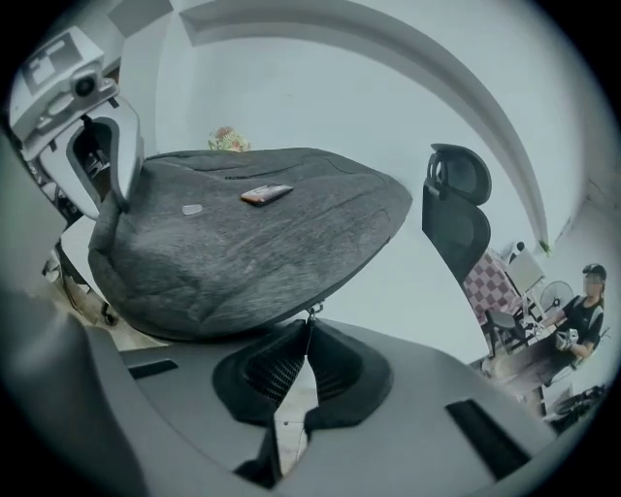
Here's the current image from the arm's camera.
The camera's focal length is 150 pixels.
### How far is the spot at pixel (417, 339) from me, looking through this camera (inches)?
roughly 5.1 in

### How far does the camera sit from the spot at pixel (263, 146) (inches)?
roughly 24.2 in

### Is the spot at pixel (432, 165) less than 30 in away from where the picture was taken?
yes

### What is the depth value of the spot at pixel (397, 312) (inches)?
roughly 6.0 in

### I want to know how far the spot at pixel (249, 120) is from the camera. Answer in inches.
roughly 21.0 in

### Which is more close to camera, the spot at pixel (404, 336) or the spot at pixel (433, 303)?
the spot at pixel (404, 336)

